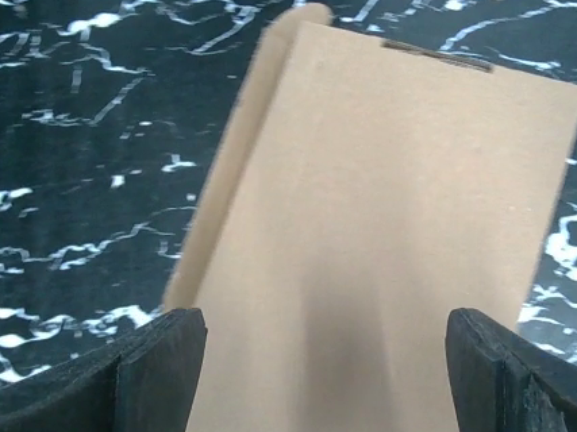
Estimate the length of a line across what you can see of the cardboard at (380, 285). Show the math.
True span ≈ 14.8 cm
Edge pixels: (193, 226), (512, 327)
Span in pixels = √((512 − 193)² + (327 − 226)²) = 335 px
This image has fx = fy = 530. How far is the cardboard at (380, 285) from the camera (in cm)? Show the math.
Depth = focal length × true span / span in pixels = 530 × 14.8 / 335 = 23.4 cm
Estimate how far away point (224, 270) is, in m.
0.230
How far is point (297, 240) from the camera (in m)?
0.227
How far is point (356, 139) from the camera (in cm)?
23.0
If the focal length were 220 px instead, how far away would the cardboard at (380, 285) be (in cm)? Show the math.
Depth = focal length × true span / span in pixels = 220 × 14.8 / 335 = 9.7 cm
